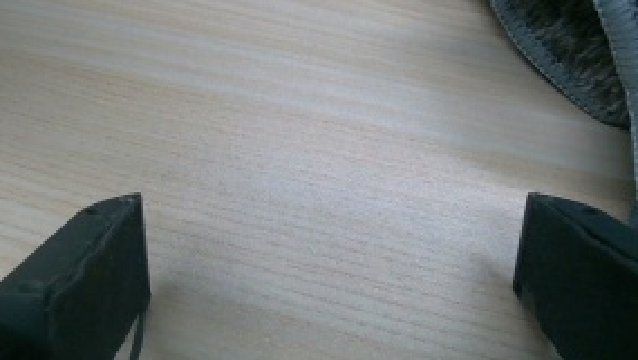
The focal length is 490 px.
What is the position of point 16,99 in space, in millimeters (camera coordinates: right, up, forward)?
(-85, 23, 132)

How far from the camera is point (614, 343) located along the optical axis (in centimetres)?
6.9

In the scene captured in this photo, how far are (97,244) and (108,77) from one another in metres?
0.081

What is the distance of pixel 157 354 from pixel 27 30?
0.363 feet

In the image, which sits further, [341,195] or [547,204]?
[341,195]

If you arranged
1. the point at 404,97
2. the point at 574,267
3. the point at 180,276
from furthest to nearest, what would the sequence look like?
the point at 404,97 → the point at 180,276 → the point at 574,267

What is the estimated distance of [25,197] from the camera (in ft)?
0.383

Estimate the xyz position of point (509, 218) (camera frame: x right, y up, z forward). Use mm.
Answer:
(44, -9, 116)

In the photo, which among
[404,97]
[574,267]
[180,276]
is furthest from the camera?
[404,97]

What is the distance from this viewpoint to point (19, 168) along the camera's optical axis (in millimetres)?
121

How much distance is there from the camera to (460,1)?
15.2 centimetres

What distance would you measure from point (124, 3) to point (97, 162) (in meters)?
0.059

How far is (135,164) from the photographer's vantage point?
12.2 centimetres

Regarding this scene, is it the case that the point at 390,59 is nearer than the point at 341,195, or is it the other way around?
the point at 341,195

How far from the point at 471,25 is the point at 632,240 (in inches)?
3.62

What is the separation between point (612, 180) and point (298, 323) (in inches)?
3.26

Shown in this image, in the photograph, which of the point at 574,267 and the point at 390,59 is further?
the point at 390,59

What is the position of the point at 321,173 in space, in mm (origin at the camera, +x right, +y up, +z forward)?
(0, 2, 122)

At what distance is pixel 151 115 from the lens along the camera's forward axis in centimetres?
13.0

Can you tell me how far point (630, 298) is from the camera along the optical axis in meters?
0.067

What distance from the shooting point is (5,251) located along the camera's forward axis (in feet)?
0.359

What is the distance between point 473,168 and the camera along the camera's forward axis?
122 mm

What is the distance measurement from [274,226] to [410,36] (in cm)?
7.2
